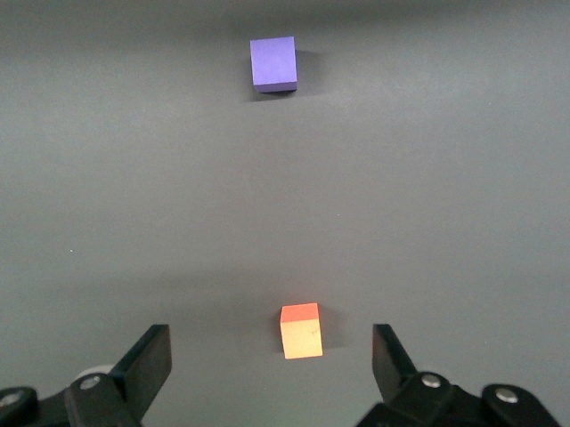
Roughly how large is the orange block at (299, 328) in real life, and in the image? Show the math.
Actual span ≈ 8.1 cm
Opposite edges: (297, 305), (303, 357)
Span in the image = √((303 - 297)² + (357 - 305)²) = 52 px
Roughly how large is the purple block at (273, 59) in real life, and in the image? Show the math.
Actual span ≈ 7.1 cm
Opposite edges: (271, 38), (276, 91)
Span in the image = √((276 - 271)² + (91 - 38)²) = 53 px
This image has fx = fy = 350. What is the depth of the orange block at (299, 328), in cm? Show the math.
Depth = focal length × actual span / span in the image = 350 × 8.1 / 52 = 54.5 cm
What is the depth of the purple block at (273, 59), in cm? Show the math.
Depth = focal length × actual span / span in the image = 350 × 7.1 / 53 = 46.9 cm
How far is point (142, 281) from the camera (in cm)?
60.0
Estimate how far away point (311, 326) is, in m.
0.541
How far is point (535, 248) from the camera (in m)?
0.564
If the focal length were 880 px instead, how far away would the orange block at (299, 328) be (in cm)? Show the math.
Depth = focal length × actual span / span in the image = 880 × 8.1 / 52 = 137.1 cm
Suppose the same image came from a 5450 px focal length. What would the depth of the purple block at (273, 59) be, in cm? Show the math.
Depth = focal length × actual span / span in the image = 5450 × 7.1 / 53 = 730.1 cm
